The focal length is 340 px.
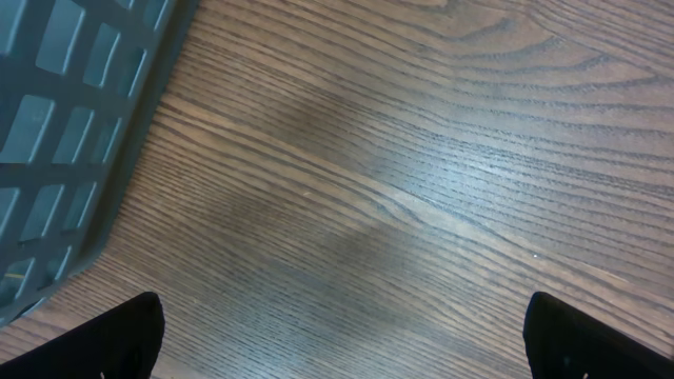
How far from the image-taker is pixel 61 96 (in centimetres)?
13.0

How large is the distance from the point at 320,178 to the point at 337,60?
74mm

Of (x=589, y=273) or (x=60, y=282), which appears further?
(x=589, y=273)

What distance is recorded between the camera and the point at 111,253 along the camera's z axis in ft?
0.738

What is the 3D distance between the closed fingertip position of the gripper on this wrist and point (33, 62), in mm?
129

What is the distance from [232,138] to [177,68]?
0.057m

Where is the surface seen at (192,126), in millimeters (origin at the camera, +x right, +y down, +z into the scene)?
(-94, -41, 219)

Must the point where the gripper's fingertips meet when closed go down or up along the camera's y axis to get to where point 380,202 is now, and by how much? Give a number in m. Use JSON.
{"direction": "up", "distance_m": 0.026}

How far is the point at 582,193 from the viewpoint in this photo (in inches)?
8.14

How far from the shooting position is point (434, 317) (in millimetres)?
214

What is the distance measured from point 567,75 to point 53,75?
25.7 cm

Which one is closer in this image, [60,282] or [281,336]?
[60,282]

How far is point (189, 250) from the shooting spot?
0.222 m

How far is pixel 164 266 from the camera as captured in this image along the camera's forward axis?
0.223m

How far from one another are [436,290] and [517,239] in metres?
0.059

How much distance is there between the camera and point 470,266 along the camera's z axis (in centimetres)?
21.2

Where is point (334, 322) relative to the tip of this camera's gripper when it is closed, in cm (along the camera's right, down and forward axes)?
(-0.2, 5.1, 12.3)

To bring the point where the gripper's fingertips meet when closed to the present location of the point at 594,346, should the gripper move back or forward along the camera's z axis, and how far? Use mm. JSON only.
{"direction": "back", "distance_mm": 30}

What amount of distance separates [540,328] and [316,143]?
0.529 ft

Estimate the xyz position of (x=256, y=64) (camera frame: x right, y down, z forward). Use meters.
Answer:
(-0.052, -0.080, 0.215)

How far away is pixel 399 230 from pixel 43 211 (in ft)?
0.588

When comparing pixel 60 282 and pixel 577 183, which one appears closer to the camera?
pixel 60 282

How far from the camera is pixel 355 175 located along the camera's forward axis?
0.214 meters

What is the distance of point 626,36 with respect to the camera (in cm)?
20.2

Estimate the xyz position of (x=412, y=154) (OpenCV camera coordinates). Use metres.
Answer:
(0.045, -0.023, 0.212)
